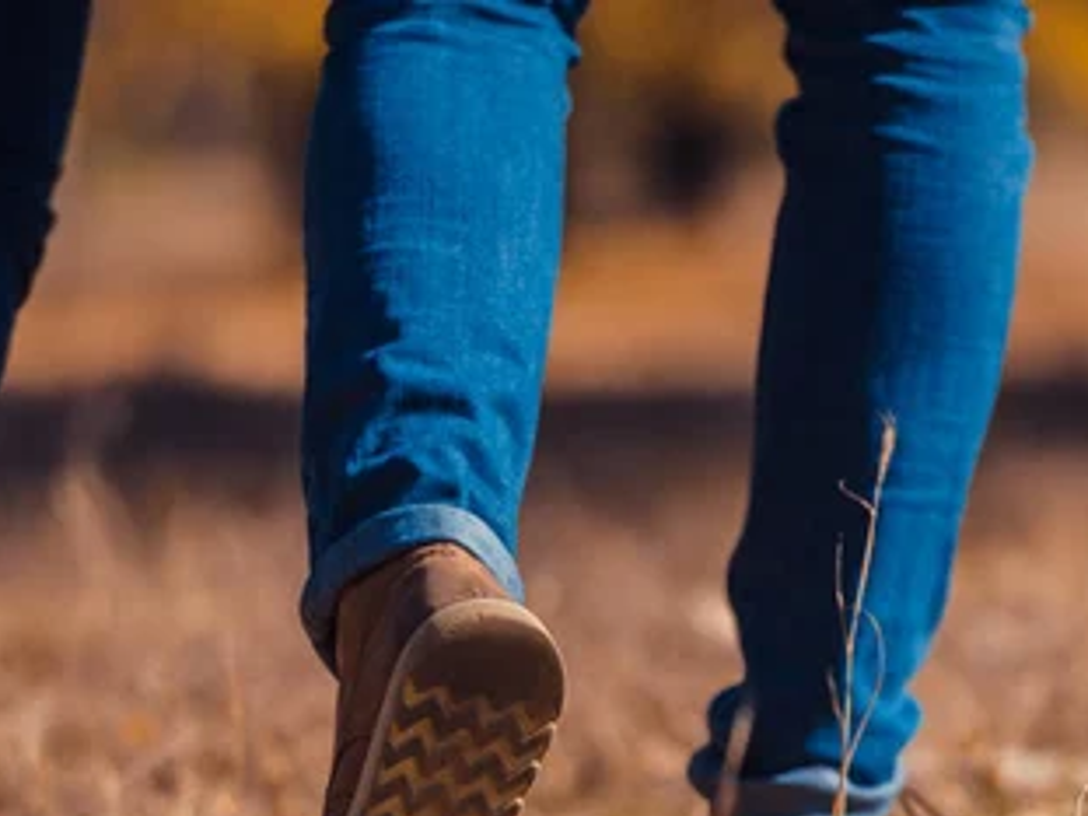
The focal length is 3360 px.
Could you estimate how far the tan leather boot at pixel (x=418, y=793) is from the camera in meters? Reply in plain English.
That's 1.81m.
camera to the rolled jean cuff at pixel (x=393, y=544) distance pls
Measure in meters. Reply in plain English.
Approximately 1.84m.
